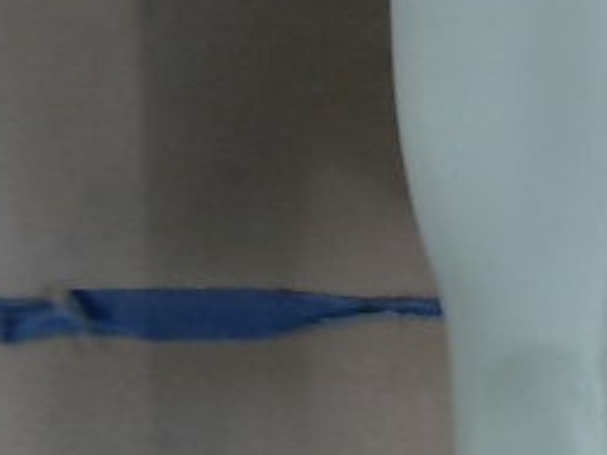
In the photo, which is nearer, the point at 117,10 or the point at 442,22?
the point at 442,22

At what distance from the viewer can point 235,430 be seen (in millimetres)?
215

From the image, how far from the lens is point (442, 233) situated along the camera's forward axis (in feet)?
0.465

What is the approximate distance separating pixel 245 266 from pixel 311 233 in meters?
0.014

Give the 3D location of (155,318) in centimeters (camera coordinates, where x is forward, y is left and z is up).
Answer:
(21.5, 2.8, -1.7)

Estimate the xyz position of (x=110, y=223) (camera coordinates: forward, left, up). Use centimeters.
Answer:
(21.5, 3.6, 0.1)

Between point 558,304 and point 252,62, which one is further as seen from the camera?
point 252,62

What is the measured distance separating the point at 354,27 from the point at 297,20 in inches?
0.42

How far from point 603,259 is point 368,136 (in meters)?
0.079

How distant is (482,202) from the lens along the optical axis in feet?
0.450

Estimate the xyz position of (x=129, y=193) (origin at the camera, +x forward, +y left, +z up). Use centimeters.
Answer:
(21.4, 3.2, 0.6)

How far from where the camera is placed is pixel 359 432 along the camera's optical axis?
0.699 ft

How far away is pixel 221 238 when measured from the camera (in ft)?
0.700

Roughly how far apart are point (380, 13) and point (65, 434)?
0.100 meters

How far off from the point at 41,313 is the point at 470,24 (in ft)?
0.380

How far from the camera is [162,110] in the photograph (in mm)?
213

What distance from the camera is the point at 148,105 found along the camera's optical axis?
21.3 centimetres

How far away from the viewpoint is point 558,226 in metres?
0.136

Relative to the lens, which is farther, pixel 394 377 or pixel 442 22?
pixel 394 377

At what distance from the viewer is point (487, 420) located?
0.140m

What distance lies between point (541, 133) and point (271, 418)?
10.0cm
